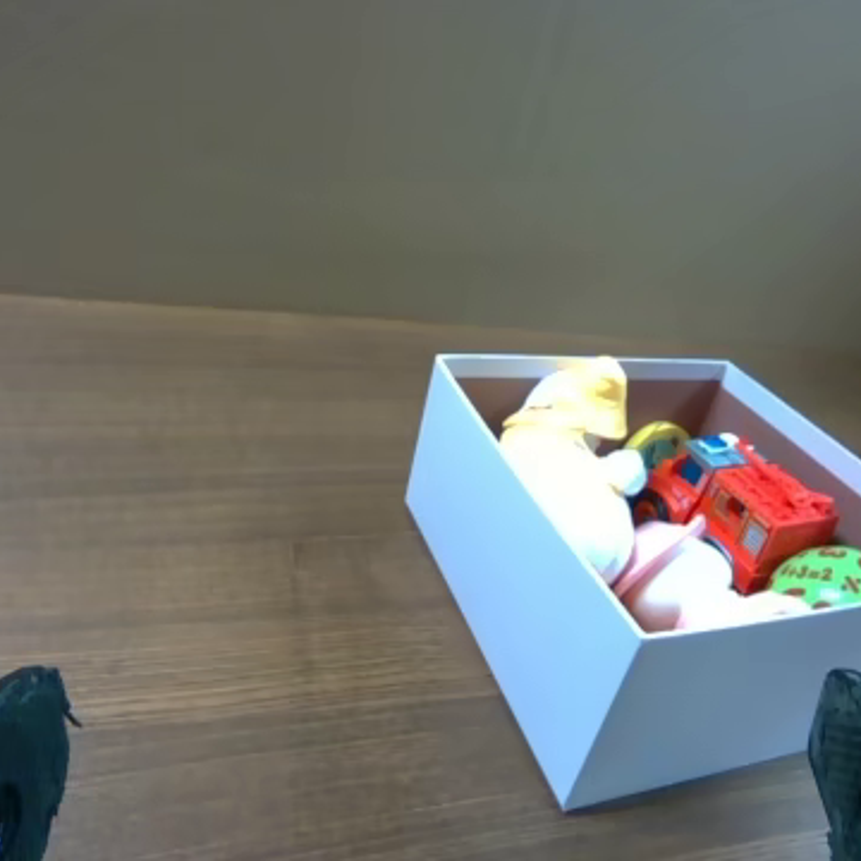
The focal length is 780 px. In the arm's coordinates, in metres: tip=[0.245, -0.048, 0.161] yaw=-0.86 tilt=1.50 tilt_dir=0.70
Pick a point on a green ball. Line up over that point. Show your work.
Green ball: at (833, 575)
Spot straight below the gripper: below the picture
Offset right in the picture ~ 0.193 m
Offset up in the picture ~ 0.193 m
Picture right, in the arm's axes = (cos(yaw), sin(yaw)) = (cos(-0.86), sin(-0.86)) = (0.652, -0.758)
Picture up, in the arm's axes = (-sin(yaw), cos(yaw)) = (0.758, 0.652)
Move = offset right * picture right + offset up * picture up = 0.193 * (0.652, -0.758) + 0.193 * (0.758, 0.652) = (0.272, -0.020) m
New position = tip + move = (0.245, -0.048) + (0.272, -0.020) = (0.517, -0.068) m
Distance to move = sqrt(0.272**2 + (-0.020)**2) = 0.273 m
Lined up to begin with (within 0.02 m)? 0.273 >= 0.02, so no
